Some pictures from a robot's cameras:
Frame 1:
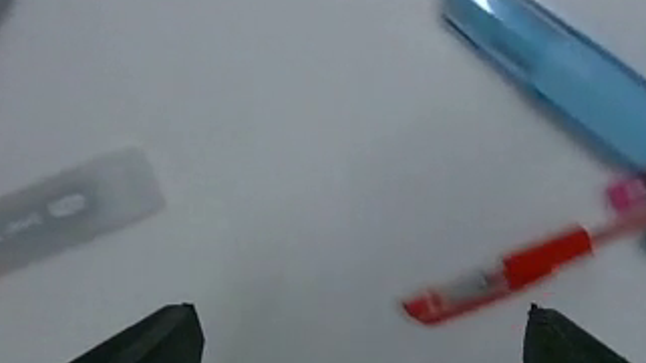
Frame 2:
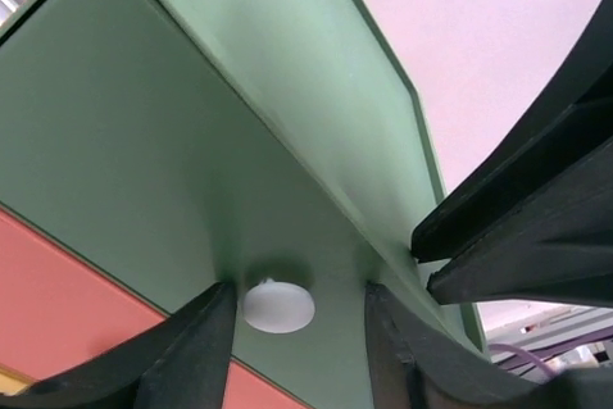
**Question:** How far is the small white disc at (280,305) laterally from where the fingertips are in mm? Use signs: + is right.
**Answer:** -4

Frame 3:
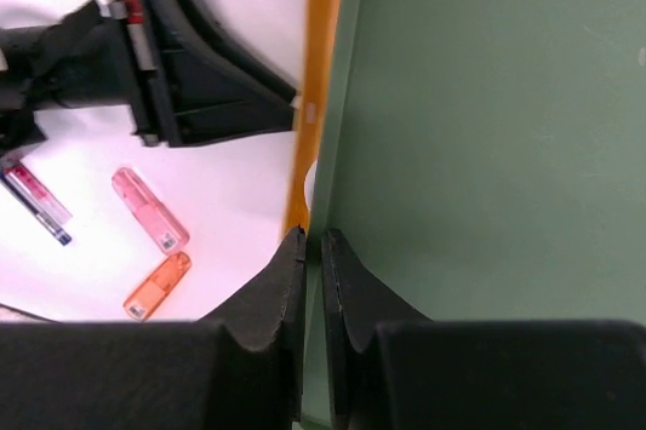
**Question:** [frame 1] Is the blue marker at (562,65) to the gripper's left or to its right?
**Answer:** right

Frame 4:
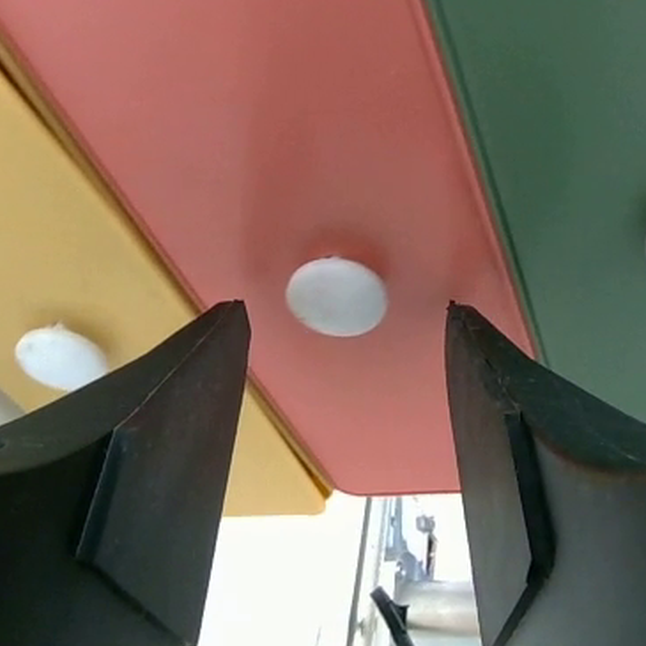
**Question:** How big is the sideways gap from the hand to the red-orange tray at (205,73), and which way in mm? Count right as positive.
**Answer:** -21

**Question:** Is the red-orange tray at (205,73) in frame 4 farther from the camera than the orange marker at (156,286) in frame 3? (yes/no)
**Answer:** no

